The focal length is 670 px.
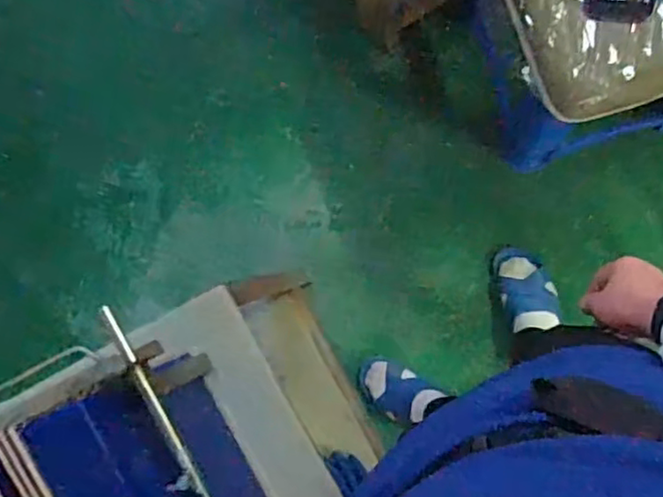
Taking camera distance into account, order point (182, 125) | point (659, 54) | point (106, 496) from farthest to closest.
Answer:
point (182, 125) > point (659, 54) > point (106, 496)

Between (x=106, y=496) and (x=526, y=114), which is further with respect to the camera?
(x=526, y=114)

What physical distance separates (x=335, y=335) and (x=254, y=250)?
246 millimetres

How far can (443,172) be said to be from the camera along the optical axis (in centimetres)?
134.6

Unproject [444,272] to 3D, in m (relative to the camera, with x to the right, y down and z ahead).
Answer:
(0.232, 0.050, 1.355)

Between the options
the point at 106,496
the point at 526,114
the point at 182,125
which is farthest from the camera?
the point at 182,125

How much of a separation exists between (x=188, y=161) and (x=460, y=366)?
700mm

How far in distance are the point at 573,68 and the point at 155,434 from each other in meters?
0.681

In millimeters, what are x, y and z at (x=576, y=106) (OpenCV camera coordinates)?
(331, -191, 885)

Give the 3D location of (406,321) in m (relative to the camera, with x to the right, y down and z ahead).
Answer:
(0.157, 0.153, 1.378)

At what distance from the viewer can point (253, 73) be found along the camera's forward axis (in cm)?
140.5

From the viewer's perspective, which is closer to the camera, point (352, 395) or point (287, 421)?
point (287, 421)

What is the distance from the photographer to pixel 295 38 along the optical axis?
1.380m

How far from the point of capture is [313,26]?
53.61 inches

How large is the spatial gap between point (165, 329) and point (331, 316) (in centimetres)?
52.4

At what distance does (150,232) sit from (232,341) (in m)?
0.630

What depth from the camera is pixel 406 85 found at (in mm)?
1338

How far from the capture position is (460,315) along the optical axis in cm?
132.8

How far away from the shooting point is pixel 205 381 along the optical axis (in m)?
0.906

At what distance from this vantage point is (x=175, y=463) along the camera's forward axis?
2.289 ft

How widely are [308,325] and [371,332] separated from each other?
194 mm

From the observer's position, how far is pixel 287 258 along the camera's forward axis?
4.687 feet
